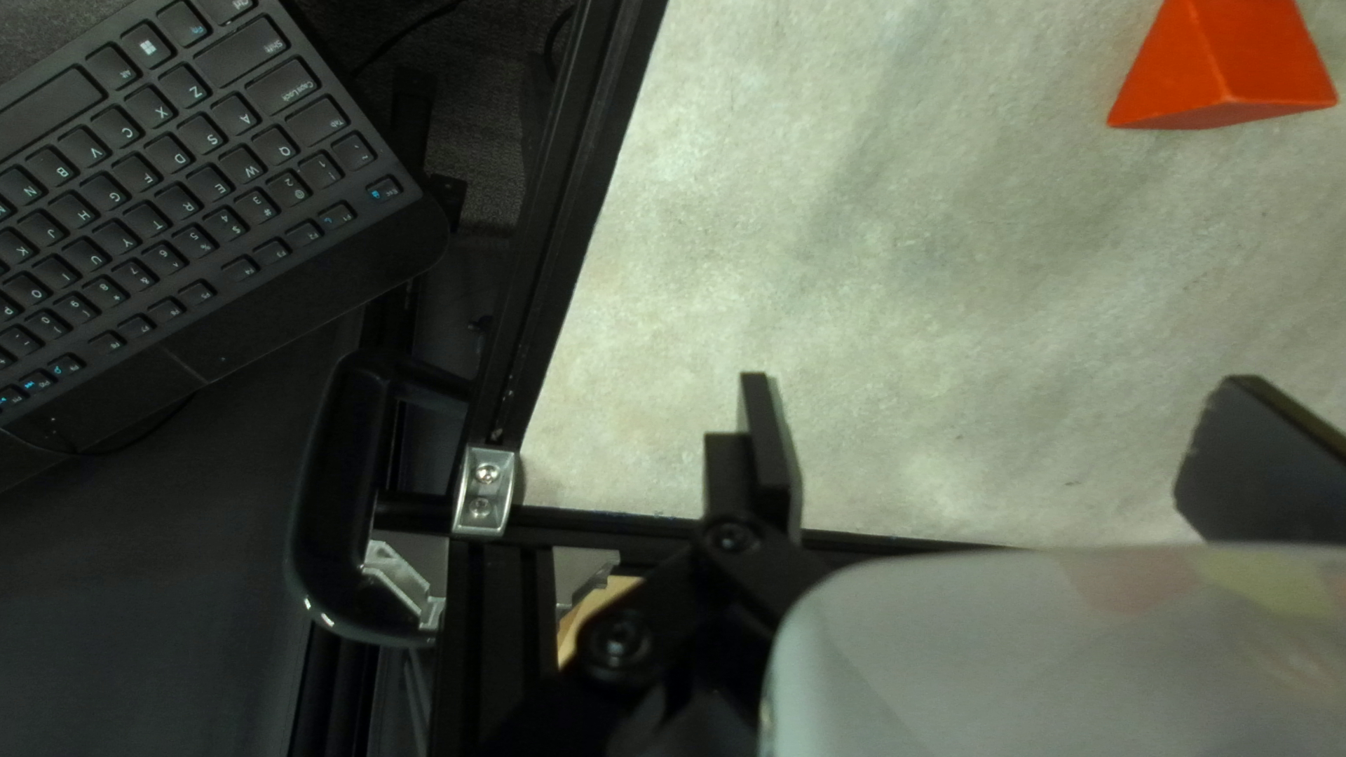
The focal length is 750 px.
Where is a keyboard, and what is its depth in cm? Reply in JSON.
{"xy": [203, 172], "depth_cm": 35.2}
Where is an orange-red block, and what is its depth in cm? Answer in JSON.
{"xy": [1227, 69], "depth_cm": 20.3}
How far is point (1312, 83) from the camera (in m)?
0.21
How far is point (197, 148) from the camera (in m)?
0.34
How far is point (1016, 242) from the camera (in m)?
0.27
